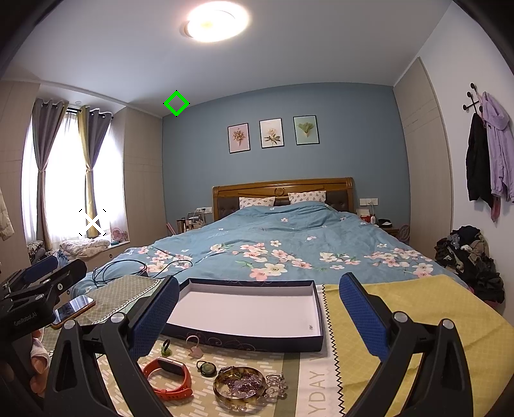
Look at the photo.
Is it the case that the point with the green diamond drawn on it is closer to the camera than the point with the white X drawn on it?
No.

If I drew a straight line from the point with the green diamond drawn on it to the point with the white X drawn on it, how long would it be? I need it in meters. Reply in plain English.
They're about 2.10 meters apart.

